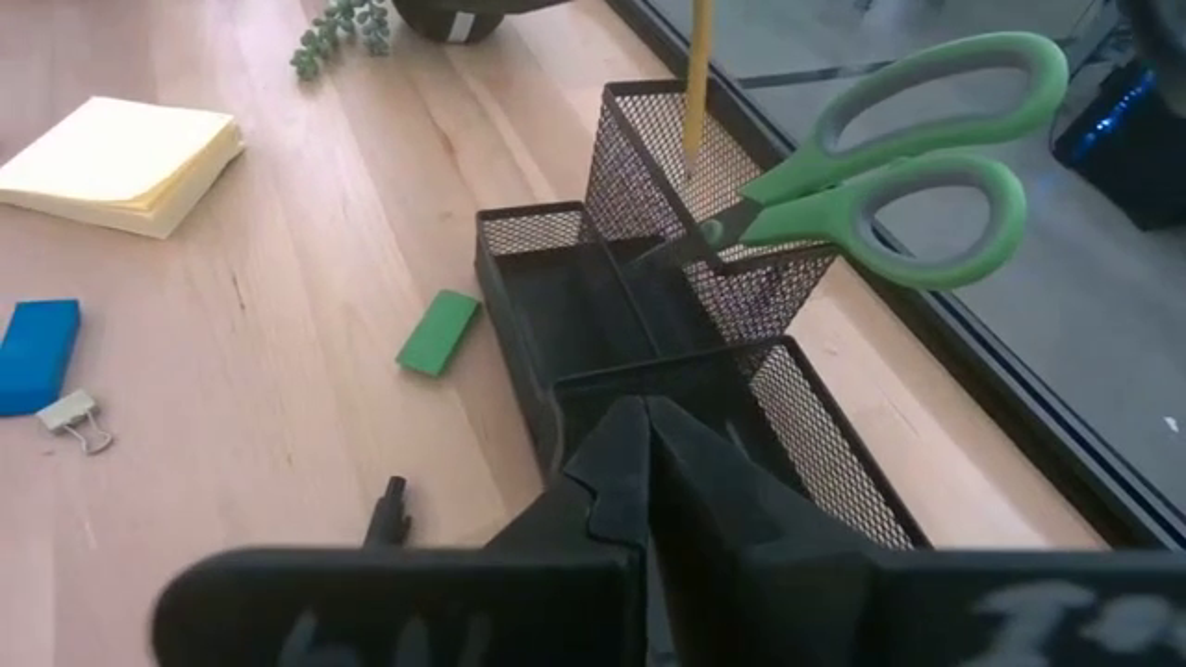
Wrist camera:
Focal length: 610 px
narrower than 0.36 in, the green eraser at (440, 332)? No
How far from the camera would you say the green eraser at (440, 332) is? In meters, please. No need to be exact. 0.27 m
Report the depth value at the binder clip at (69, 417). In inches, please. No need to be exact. 9 in
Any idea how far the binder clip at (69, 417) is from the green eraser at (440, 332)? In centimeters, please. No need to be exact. 14 cm
